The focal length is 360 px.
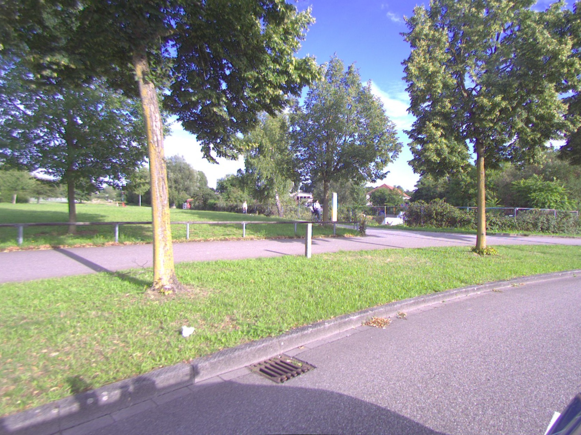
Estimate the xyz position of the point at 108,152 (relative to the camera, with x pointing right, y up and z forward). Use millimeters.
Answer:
(-5467, 1901, 11017)

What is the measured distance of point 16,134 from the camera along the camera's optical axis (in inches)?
464

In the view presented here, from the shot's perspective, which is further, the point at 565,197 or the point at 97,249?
the point at 565,197

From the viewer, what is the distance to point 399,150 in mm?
17463

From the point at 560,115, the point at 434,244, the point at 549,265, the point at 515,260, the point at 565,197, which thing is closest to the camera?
the point at 549,265

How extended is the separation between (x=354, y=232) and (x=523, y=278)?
936cm

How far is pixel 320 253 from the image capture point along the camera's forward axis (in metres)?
10.7

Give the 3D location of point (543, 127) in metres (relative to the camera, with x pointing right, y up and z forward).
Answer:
(7.65, 2.62, 10.63)

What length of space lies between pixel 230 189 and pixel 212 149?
63.9 meters

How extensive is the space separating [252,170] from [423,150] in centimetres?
2902

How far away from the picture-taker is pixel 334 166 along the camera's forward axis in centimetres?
1904

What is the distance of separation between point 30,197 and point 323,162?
8314cm

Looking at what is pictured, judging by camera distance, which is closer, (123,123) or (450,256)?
(450,256)

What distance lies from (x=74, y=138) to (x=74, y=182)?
155cm

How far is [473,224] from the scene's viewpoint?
89.9 ft

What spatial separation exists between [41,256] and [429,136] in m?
10.1

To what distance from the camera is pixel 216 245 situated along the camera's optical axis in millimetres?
11644

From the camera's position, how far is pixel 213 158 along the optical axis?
27.6 feet

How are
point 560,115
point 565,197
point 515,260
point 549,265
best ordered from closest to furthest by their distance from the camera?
point 549,265, point 515,260, point 560,115, point 565,197

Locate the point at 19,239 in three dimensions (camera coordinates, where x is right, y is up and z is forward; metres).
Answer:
(-7.91, -0.61, 10.79)

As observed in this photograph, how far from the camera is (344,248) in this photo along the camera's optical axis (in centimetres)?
1221

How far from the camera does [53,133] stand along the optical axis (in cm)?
1141

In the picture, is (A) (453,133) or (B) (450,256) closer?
(A) (453,133)
